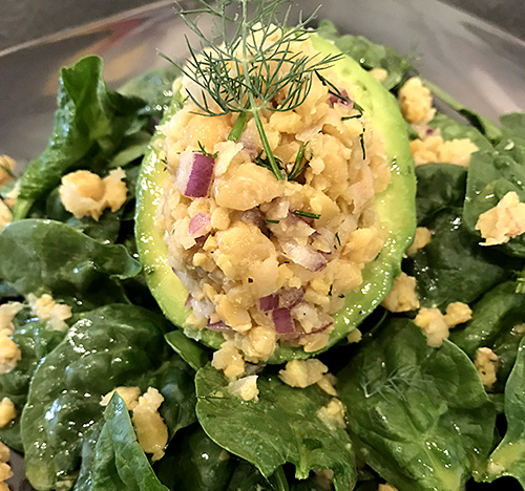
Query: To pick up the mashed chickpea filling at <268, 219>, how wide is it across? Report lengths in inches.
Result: 2.0 in
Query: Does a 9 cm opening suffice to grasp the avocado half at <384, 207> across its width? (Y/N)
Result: Y
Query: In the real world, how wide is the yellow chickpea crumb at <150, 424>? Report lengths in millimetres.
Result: 7 mm
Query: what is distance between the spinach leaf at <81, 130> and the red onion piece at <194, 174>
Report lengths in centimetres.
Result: 7.1 cm
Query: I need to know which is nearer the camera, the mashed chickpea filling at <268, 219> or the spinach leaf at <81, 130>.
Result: The mashed chickpea filling
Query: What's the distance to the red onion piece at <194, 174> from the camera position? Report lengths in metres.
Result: 0.195 m
